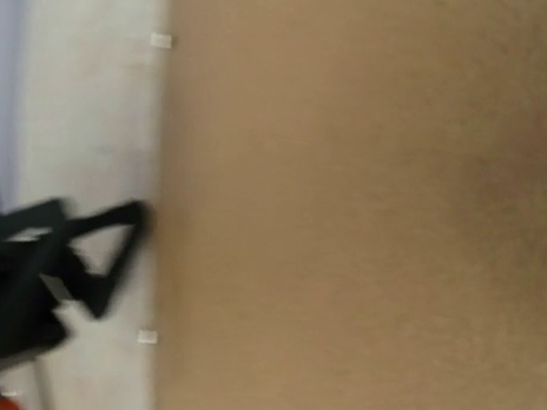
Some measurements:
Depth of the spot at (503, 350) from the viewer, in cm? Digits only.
14.3
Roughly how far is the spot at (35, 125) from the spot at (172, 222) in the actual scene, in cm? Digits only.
41.9
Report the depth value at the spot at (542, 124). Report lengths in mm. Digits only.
136
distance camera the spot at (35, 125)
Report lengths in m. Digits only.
0.672
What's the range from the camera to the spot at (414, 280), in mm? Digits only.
173
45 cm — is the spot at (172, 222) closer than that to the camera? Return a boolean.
True
